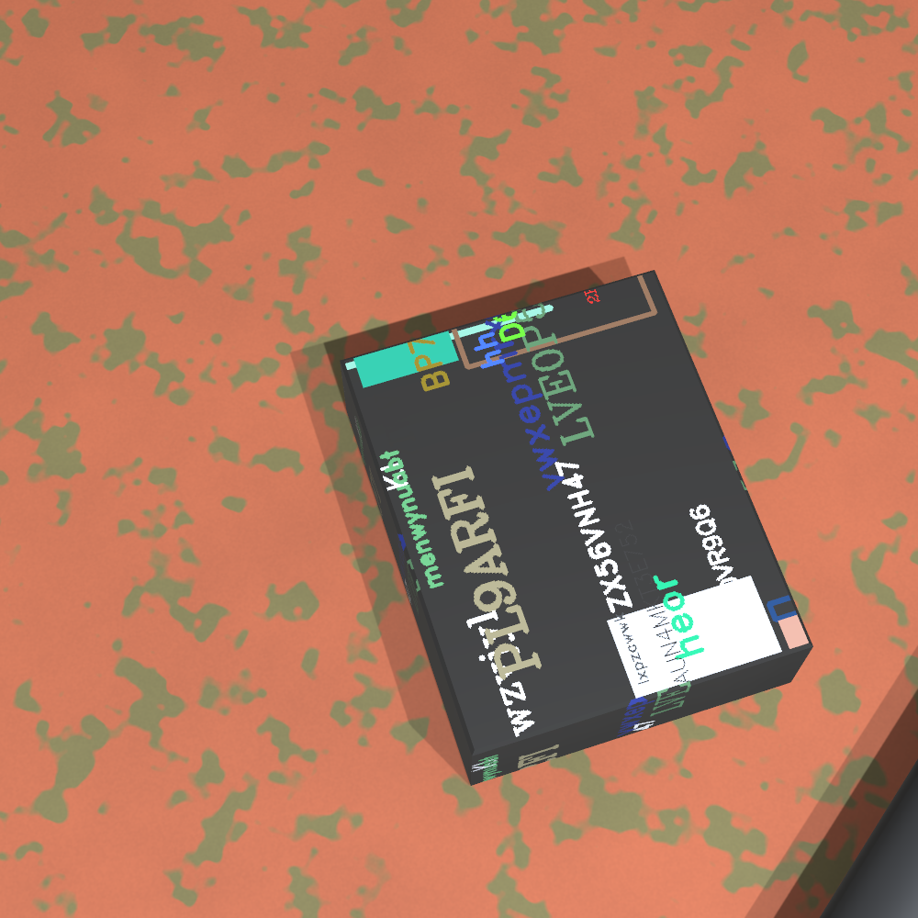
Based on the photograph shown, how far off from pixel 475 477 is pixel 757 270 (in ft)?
0.319

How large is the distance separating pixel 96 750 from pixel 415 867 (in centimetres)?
7.2

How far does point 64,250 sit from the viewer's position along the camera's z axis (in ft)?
1.379

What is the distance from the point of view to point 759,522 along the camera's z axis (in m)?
0.365

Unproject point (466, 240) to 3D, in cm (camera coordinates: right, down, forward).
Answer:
(0.2, -5.2, 42.2)

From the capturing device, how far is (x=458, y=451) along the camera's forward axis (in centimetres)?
37.0

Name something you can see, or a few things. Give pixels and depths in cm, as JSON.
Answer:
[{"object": "box", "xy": [570, 526], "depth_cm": 36.4}]

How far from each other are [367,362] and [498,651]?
7.0cm

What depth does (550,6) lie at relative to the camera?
44.9 cm

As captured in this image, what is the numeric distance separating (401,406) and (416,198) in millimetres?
73

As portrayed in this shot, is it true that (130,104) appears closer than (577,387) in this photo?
No

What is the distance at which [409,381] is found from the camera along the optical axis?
1.236 ft

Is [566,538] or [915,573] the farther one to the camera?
[915,573]

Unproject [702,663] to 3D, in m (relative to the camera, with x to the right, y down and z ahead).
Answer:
(0.049, 0.041, 0.352)

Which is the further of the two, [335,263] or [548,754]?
[335,263]

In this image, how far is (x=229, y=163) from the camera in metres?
0.430

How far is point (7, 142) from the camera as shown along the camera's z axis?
432 mm

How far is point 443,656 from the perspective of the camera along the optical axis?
13.89 inches
